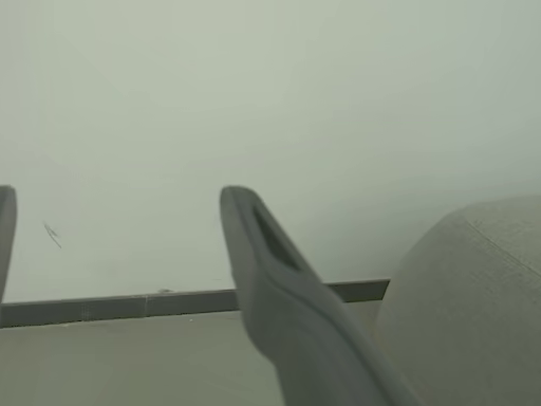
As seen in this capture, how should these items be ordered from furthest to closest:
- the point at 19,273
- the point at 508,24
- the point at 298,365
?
the point at 508,24
the point at 19,273
the point at 298,365

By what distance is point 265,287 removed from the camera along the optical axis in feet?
0.294

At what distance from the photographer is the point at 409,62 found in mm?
902

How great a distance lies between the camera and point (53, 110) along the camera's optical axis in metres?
0.708

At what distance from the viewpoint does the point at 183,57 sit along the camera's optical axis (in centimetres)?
75.0

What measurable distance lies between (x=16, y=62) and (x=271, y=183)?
1.535 feet

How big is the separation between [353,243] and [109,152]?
0.513 metres

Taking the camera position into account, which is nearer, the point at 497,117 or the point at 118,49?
the point at 118,49

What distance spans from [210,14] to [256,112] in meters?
0.178

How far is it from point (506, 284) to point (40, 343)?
679 millimetres

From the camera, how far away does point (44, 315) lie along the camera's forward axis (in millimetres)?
863

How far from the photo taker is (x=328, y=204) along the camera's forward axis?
3.244ft

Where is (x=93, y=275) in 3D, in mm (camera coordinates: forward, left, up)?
(870, 307, -132)

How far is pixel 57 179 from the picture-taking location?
2.493 feet

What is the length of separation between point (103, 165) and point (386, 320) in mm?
479

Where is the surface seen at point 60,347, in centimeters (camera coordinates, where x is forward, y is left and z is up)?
(83.3, 35.2, -25.1)

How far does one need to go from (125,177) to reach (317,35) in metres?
0.372

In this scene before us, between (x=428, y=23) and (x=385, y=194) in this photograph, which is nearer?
(x=428, y=23)

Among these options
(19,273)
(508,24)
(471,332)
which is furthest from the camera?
(508,24)

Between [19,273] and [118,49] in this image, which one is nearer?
[118,49]

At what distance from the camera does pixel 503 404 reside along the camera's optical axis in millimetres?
636

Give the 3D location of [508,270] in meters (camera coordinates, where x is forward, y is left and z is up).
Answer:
(0.661, -0.258, -0.074)

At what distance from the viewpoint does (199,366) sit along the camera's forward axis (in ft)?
2.881
